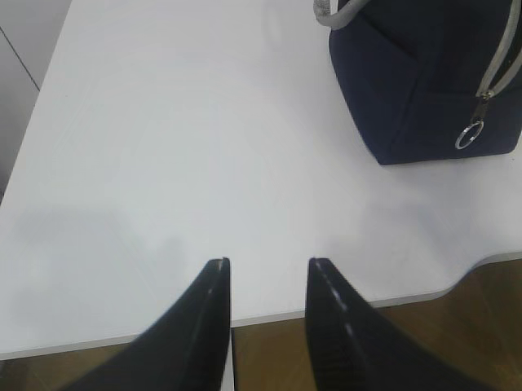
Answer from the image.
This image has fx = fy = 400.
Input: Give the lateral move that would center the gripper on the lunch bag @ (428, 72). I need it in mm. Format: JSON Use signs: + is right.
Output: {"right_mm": 129}
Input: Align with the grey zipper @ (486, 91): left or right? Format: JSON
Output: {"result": "right"}
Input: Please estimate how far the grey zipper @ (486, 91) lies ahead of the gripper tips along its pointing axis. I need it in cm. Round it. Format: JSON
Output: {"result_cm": 24}
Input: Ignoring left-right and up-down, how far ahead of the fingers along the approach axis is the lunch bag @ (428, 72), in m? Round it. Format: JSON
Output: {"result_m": 0.23}
